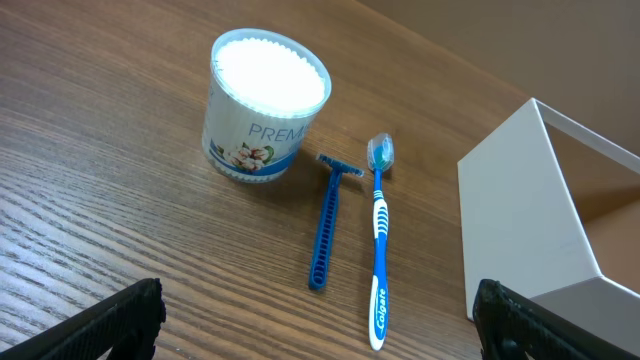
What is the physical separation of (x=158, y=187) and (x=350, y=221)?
0.147 metres

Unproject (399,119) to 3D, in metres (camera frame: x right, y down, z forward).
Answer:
(0.093, -0.073, 0.384)

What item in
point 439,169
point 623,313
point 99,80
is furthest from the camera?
point 439,169

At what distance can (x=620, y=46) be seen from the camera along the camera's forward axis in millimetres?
510

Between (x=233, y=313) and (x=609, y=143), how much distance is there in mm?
373

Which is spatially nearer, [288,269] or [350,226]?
[288,269]

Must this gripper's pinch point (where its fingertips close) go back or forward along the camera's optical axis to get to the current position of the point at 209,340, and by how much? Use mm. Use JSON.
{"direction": "forward", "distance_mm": 87}

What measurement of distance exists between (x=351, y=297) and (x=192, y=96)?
212 mm

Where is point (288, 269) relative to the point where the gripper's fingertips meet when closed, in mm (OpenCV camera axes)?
(-22, 28, 129)

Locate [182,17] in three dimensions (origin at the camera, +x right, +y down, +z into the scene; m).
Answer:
(-0.147, -0.173, 0.341)

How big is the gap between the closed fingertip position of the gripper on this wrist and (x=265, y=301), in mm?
124

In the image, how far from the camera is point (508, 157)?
29.4cm

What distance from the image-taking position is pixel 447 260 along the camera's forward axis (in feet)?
0.937

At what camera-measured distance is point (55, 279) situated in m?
0.171

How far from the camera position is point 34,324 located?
158 mm

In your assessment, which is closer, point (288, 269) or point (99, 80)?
point (288, 269)

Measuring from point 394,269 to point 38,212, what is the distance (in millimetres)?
239

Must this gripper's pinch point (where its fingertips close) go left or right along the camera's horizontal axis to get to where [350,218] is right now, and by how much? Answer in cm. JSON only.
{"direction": "right", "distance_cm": 2.5}

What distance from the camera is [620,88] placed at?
1.824 feet

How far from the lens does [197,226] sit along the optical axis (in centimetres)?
21.7

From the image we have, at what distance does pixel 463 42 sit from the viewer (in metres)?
0.557

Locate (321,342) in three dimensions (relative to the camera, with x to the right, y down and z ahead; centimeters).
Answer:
(0.0, 10.2, 20.5)

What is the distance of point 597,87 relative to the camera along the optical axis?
22.16 inches

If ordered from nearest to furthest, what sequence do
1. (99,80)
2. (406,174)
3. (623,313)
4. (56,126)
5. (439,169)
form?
1. (623,313)
2. (56,126)
3. (99,80)
4. (406,174)
5. (439,169)

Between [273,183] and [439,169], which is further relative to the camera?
[439,169]

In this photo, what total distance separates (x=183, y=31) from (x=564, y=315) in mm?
403

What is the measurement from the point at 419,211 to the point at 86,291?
259 millimetres
